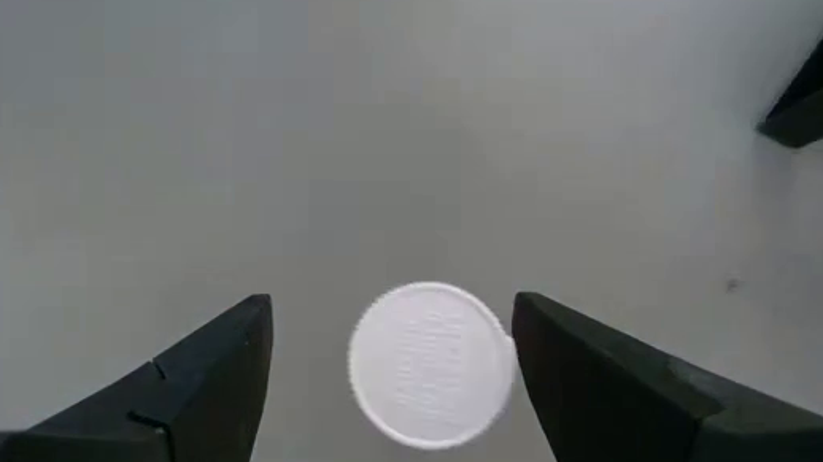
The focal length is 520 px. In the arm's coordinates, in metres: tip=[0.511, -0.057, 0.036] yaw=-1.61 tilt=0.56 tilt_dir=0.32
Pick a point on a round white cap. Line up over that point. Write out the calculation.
Round white cap: pixel (431, 365)
Where the gripper would land: (408, 323)
Error right in the picture ≈ 0.006 m
Error up in the picture ≈ -0.008 m
Picture right, in the arm's axes = (cos(yaw), sin(yaw)) = (cos(-1.61), sin(-1.61)) = (-0.039, -0.999)
Picture up, in the arm's axes = (-sin(yaw), cos(yaw)) = (0.999, -0.039)
Move = error right × picture right + error up × picture up = 0.006 × (-0.039, -0.999) + (-0.008) × (0.999, -0.039) = (-0.008, -0.006) m
New position = tip + move = (0.511, -0.057) + (-0.008, -0.006) = (0.503, -0.063) m
Length of the move = √((-0.008)² + (-0.006)²) = 0.010 m
Lined up before the move (within 0.02 m)? 0.010 < 0.02, so yes
